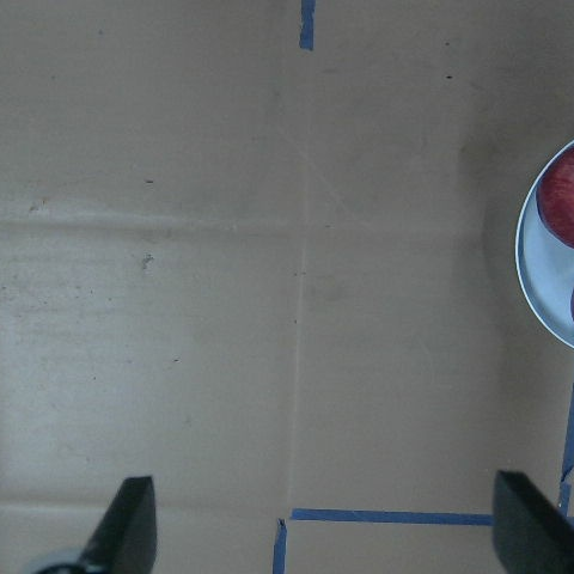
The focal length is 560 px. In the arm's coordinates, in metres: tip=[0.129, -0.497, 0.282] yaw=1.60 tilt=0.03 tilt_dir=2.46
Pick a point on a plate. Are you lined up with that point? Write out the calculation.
Plate: at (549, 266)
Spot straight below the gripper: (290, 333)
Offset right in the image: about 0.201 m
Offset up in the image: about 0.049 m
Image right, in the arm's axes = (cos(yaw), sin(yaw)) = (cos(1.60), sin(1.60)) = (-0.029, 1.000)
Image up, in the arm's axes = (-sin(yaw), cos(yaw)) = (-1.000, -0.029)
Move = offset right * image right + offset up * image up = 0.201 * (-0.029, 1.000) + 0.049 * (-1.000, -0.029) = (-0.055, 0.200) m
Target = tip + move = (0.129, -0.497) + (-0.055, 0.200) = (0.074, -0.297) m
Distance to move = sqrt((-0.055)^2 + 0.200^2) = 0.207 m
Lined up (within 0.02 m)? 0.207 >= 0.02, so no
